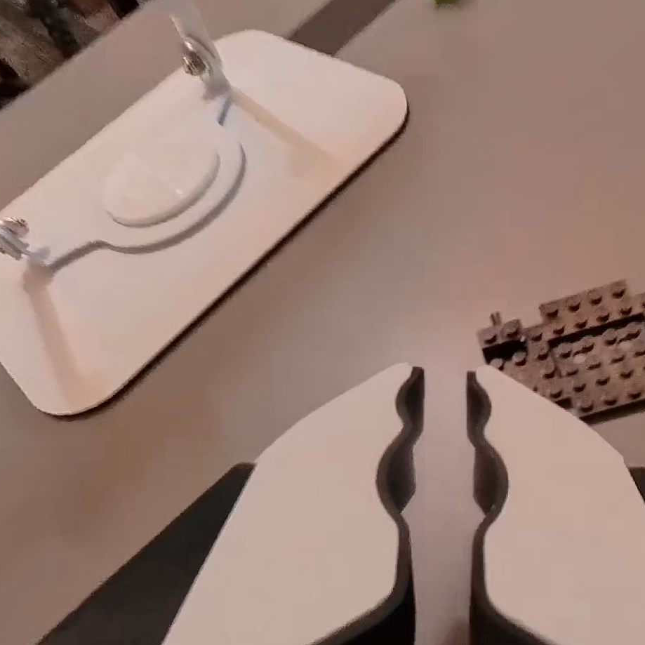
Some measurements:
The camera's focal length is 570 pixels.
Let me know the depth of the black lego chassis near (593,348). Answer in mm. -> 183 mm
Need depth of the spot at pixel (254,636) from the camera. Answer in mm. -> 65 mm
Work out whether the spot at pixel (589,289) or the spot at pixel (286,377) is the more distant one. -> the spot at pixel (286,377)
